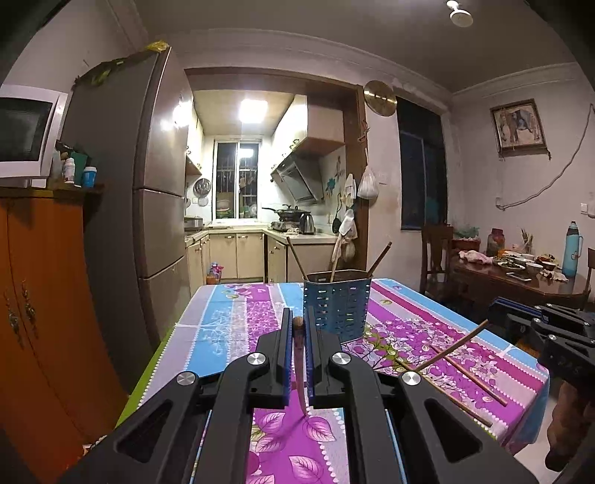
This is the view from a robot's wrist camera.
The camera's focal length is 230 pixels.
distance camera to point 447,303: 5.5 feet.
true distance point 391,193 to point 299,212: 3.2 feet.
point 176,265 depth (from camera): 3.6 feet.
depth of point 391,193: 5.7 feet.
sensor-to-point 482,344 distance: 1.2 feet.
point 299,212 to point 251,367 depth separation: 7.4 feet.
